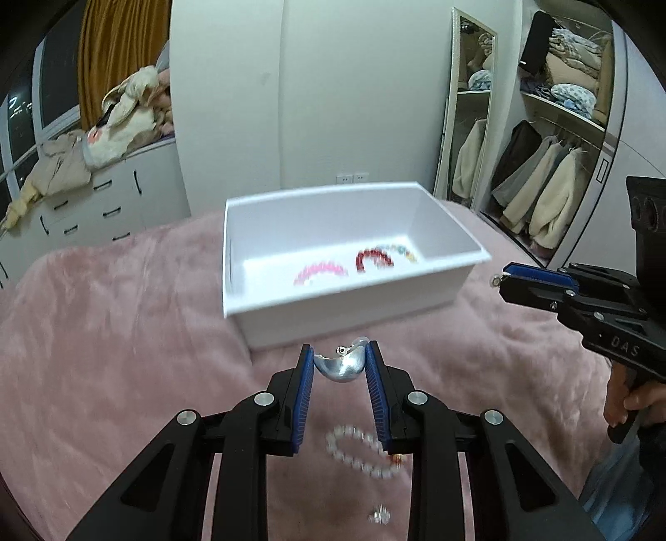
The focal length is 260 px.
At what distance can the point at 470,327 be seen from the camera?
0.31 metres

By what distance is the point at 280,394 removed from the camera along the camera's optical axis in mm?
85

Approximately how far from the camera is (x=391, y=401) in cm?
8.0

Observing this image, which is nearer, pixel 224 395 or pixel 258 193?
pixel 224 395

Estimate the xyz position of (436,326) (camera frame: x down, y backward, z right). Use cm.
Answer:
(5.0, -30.4, 12.8)

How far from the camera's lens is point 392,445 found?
0.07m

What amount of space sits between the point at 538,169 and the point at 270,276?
5.436 ft

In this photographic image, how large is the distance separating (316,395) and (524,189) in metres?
1.67

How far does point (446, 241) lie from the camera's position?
33.4 cm

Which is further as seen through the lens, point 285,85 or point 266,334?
point 285,85

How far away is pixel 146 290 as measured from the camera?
0.30m

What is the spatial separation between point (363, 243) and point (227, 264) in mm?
233

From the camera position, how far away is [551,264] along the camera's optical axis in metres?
1.17

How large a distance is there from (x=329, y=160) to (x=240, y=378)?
1060 mm

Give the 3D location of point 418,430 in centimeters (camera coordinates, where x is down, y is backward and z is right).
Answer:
(4.4, -6.8, 2.6)

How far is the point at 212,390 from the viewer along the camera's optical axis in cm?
23.1

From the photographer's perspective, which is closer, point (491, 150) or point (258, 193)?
point (258, 193)

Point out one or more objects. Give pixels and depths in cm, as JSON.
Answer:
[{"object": "smooth white plastic box", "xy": [454, 291], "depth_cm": 31.3}]
